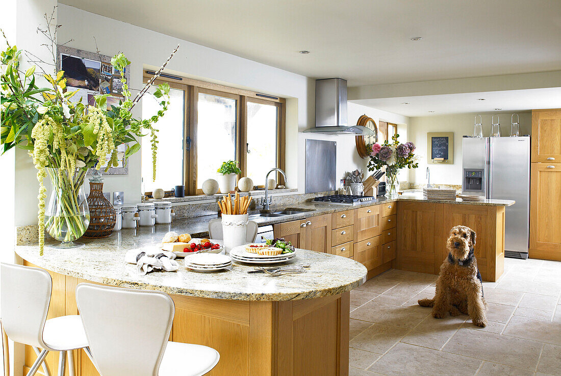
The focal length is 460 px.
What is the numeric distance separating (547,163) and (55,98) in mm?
6289

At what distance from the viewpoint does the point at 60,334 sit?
1790 millimetres

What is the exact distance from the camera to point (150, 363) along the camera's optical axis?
137 cm

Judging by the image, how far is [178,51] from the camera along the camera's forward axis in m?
3.64

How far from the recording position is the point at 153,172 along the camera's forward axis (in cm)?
235

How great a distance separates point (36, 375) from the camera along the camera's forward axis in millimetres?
2398

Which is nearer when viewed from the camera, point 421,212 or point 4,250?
point 4,250

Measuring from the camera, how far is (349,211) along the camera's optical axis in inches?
186

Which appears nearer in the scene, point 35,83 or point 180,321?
point 180,321

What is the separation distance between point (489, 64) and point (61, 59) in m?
3.73

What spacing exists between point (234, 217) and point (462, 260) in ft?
7.97

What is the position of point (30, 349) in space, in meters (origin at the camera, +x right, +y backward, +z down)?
(-1.29, -2.35, 0.83)

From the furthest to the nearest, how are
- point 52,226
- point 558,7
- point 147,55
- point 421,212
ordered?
point 421,212, point 147,55, point 558,7, point 52,226

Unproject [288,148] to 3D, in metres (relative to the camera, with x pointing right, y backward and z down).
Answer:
(0.09, -5.11, -0.44)

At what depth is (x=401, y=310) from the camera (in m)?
4.00

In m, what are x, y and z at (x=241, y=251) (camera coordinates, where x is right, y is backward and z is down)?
(-0.17, -1.99, 0.27)

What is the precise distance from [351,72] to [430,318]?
2.62 metres

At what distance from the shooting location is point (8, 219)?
2332 millimetres

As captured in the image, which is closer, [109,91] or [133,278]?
[133,278]

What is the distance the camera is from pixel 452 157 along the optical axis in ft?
25.2

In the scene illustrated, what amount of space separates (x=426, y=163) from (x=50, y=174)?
22.3 feet

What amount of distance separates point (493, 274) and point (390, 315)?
6.01 ft

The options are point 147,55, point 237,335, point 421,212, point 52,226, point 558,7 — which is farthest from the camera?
point 421,212
